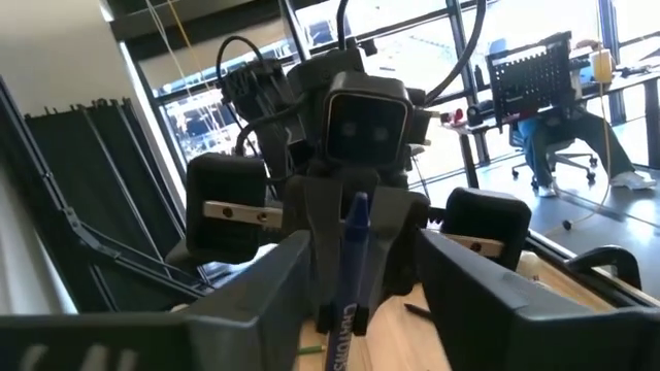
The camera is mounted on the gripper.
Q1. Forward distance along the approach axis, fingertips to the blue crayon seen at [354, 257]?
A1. ~14 millimeters

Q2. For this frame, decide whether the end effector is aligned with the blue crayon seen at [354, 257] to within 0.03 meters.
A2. Yes

